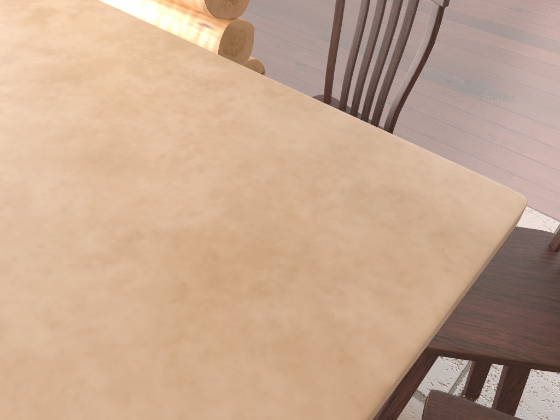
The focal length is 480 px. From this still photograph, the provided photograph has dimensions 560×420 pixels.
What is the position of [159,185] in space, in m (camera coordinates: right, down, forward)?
(-0.19, -0.04, 0.78)

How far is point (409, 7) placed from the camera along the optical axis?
132cm

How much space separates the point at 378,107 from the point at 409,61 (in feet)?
7.53

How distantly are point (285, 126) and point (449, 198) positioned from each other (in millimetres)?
321

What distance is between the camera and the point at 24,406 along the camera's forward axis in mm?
531

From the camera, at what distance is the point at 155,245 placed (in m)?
0.69

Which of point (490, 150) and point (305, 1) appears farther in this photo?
point (305, 1)

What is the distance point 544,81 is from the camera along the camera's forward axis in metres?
3.36

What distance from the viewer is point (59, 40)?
3.75 ft

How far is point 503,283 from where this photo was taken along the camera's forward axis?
1.13 m

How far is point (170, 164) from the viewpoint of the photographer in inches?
32.2

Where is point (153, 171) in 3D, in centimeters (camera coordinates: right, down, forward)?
(-21, -6, 81)

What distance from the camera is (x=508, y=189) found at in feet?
2.51

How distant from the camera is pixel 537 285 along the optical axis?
112 cm

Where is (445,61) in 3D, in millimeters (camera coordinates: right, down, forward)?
(1216, -1091, 3564)

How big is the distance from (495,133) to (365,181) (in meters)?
2.49

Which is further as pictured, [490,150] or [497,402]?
[490,150]

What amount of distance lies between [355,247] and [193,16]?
2885mm

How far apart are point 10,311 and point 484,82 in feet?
11.2

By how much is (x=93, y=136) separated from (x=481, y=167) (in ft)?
7.76

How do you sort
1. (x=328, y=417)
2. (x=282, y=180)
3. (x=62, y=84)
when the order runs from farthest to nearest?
(x=62, y=84), (x=282, y=180), (x=328, y=417)

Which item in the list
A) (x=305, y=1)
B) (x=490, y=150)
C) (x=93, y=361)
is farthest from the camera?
(x=305, y=1)

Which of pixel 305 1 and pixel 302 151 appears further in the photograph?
pixel 305 1
